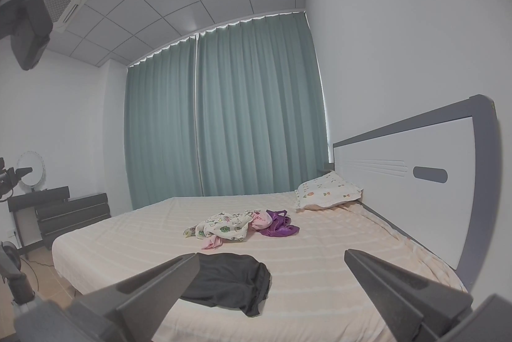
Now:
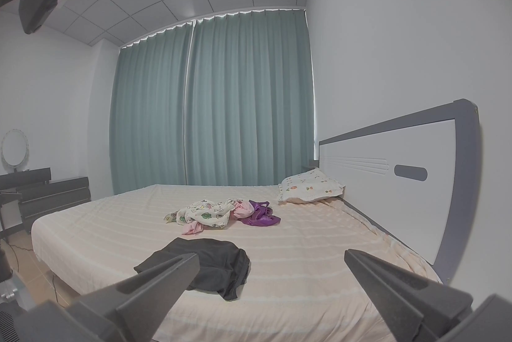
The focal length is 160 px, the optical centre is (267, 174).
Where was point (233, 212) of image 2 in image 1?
[252, 224]
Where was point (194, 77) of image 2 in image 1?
[203, 90]
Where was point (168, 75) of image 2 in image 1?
[177, 89]
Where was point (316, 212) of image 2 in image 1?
[335, 218]
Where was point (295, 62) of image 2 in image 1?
[301, 66]
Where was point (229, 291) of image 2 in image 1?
[251, 307]
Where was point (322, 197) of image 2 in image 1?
[340, 202]
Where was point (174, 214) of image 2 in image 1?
[193, 229]
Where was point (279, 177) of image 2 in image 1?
[295, 183]
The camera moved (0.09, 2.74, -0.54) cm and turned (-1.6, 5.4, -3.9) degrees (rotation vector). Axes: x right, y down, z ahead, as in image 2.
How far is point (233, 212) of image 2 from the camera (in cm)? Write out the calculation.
In image 1: (252, 224)
Lens distortion: small
Without the rotation = (252, 224) rotated by (1.6, -5.4, 3.9) degrees = (234, 218)
Disparity in y = 218 - 212 = 6 px, too small to triangulate
Depth by eye ~ 77.5 cm
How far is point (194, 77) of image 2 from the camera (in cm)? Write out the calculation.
In image 1: (203, 90)
Lens distortion: too large to triangulate
Depth by eye ~ 187.9 cm
